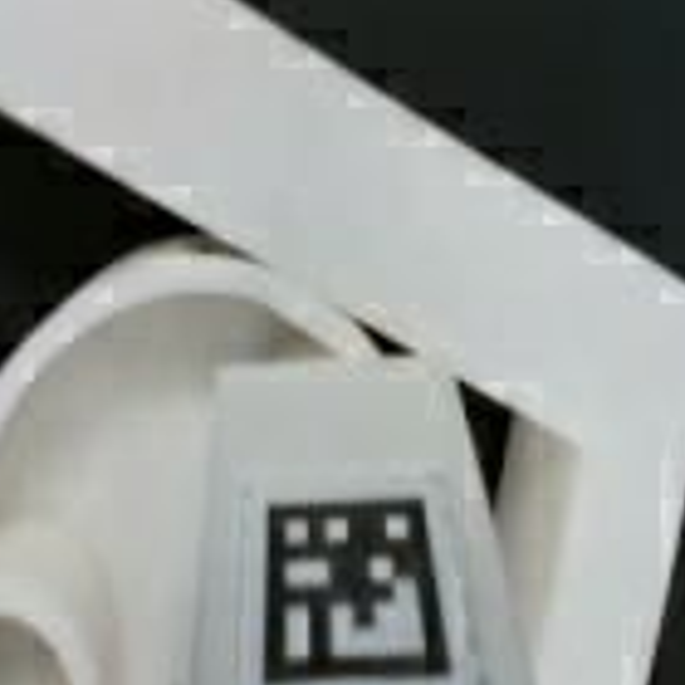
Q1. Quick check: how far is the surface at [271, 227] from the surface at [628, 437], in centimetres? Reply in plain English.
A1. The surface at [271, 227] and the surface at [628, 437] are 6.3 centimetres apart.

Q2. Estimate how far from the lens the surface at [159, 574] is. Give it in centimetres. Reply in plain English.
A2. In this image, the depth of the surface at [159, 574] is roughly 14.2 centimetres.

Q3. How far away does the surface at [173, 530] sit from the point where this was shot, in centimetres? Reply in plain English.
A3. In this image, the depth of the surface at [173, 530] is roughly 14.2 centimetres.

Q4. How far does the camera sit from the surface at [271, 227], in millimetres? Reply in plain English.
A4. From the lens, the surface at [271, 227] is about 120 millimetres away.

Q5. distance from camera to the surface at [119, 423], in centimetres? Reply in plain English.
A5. In this image, the depth of the surface at [119, 423] is roughly 13.8 centimetres.

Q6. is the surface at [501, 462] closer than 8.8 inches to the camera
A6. Yes.

